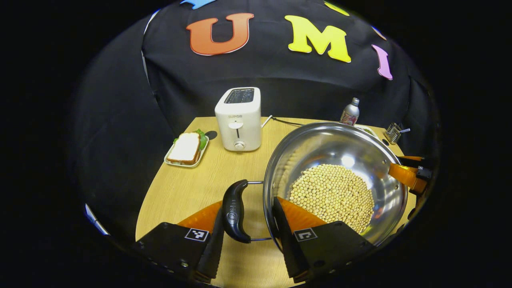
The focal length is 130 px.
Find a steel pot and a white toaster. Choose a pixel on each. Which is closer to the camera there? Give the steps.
Steel pot: at (340, 148), depth ~ 20.2 cm
White toaster: at (239, 120), depth ~ 30.1 cm
Depths: 20.2 < 30.1
Closer to the camera: steel pot
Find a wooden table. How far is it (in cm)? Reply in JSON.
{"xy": [180, 191], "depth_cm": 28.0}
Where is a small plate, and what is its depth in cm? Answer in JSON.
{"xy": [196, 163], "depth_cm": 33.1}
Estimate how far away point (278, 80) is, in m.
0.511
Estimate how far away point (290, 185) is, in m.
0.190
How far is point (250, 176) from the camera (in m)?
0.324
